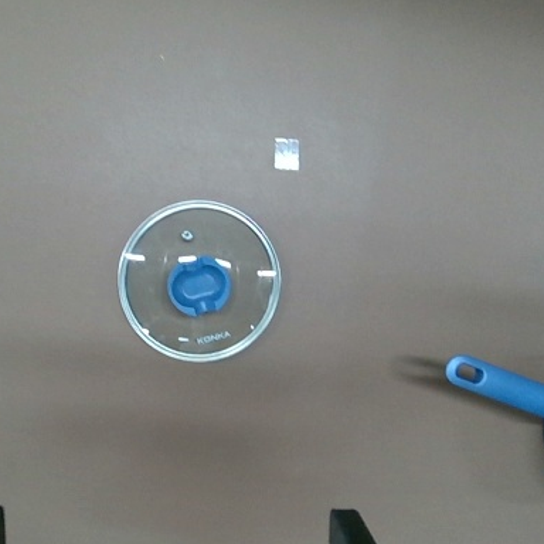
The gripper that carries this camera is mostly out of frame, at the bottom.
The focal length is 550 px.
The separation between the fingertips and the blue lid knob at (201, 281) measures 38.5 centimetres.
